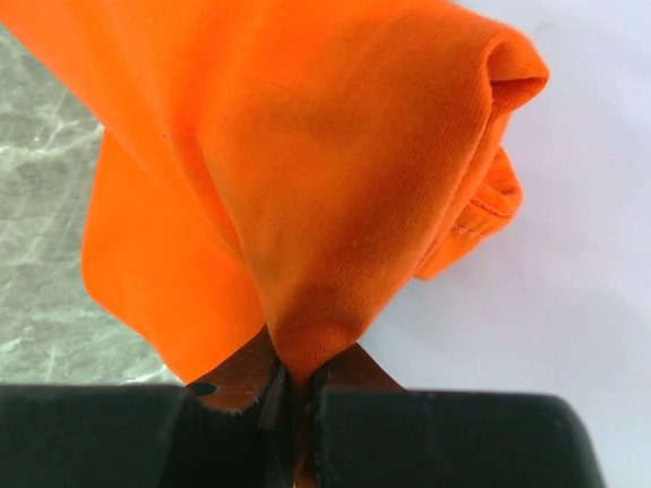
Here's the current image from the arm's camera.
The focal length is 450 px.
distance from camera to the spot at (187, 356)? Tell me briefly. -> Approximately 20.8 cm.
the depth at the spot at (597, 58)? Tell me briefly. -> The depth is 31.5 cm.
the depth at the spot at (14, 240)? Tell me briefly. -> 27.7 cm, roughly.
What depth would a depth sensor at the camera report for the spot at (380, 177)? Tell me briefly. -> Estimated at 9.7 cm.
How far does the spot at (79, 345) lie from the point of view of this shot? Tell me briefly. -> 31.3 cm or so.
Which one is more in the foreground, the spot at (388, 479) or the spot at (384, 169)? Tell me briefly. -> The spot at (388, 479) is the nearer one.
